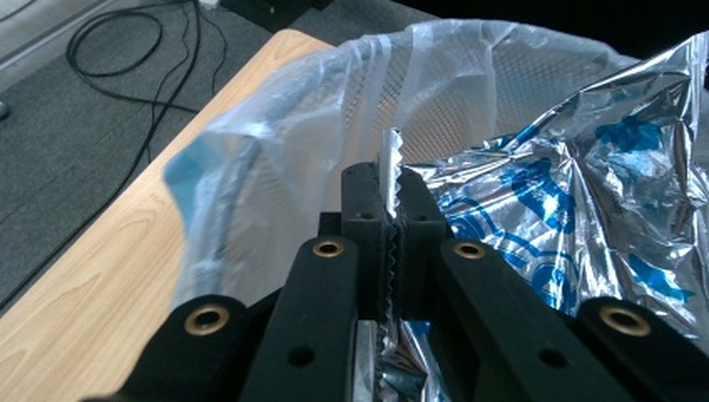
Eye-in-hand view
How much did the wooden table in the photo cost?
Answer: Can't tell from the photo
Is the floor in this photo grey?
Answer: Yes, it's grey
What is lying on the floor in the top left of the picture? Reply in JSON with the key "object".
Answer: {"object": "black cable"}
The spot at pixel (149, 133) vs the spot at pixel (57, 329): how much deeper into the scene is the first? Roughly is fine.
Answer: Close to 84 centimeters.
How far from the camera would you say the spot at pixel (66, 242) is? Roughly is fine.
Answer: Roughly 100 centimeters.
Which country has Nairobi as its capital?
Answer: Kenya
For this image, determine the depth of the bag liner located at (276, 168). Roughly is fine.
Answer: 15 centimeters from the camera.
